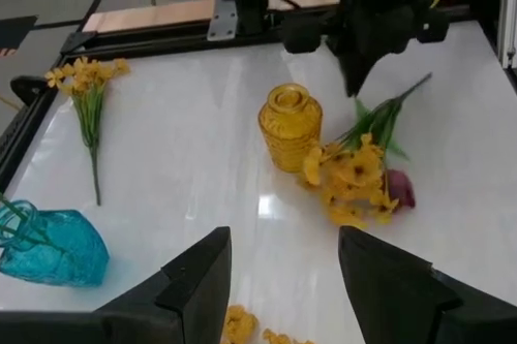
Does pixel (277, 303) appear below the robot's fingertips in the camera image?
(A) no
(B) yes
(B)
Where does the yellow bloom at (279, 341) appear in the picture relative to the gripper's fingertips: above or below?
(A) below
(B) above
(A)
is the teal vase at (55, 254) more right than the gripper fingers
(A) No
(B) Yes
(A)
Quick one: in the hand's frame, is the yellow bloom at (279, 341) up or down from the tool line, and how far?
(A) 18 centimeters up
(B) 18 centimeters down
(B)
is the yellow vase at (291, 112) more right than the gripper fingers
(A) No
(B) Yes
(B)
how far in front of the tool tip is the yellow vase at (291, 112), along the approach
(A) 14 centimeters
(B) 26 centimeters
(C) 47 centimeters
(B)
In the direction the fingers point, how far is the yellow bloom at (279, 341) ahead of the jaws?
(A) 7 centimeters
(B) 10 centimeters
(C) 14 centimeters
(C)
